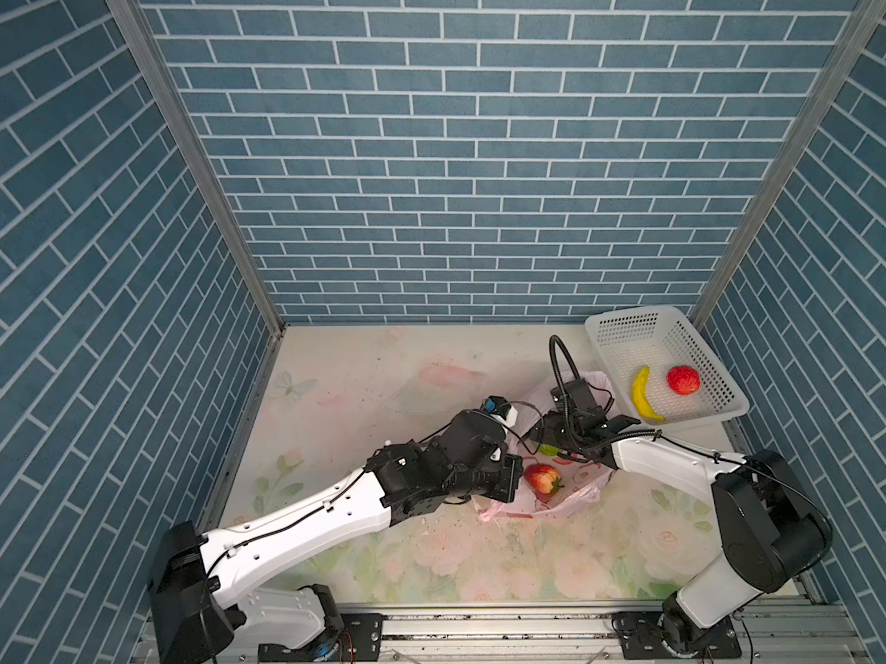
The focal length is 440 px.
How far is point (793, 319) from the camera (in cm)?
90.8
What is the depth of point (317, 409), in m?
1.073
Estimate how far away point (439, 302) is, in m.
1.228
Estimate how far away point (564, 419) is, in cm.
73.1
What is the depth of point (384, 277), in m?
1.158
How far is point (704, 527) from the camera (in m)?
0.885
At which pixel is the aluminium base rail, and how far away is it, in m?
(504, 636), 0.766 m
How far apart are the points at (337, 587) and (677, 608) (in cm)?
57.5
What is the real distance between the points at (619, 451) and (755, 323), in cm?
63.1
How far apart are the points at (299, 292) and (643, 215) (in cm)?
89.5
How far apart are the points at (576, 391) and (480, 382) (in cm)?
40.8
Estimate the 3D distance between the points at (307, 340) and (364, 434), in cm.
37.6
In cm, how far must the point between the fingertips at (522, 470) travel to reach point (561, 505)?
9.0
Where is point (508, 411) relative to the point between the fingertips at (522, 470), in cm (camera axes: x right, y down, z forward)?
-2.8, -10.3, -5.3
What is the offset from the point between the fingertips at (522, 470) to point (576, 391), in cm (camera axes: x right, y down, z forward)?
9.0, -13.0, 0.6
